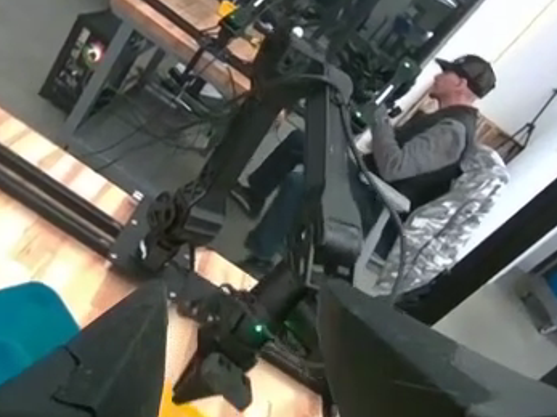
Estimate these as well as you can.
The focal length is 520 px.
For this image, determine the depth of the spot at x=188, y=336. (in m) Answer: 0.77 m
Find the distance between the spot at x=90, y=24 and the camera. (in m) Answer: 2.36 m
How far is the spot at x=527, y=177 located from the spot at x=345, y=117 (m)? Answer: 5.10 m
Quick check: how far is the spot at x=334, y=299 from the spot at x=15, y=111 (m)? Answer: 2.60 m
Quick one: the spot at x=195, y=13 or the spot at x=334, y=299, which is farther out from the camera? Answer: the spot at x=195, y=13
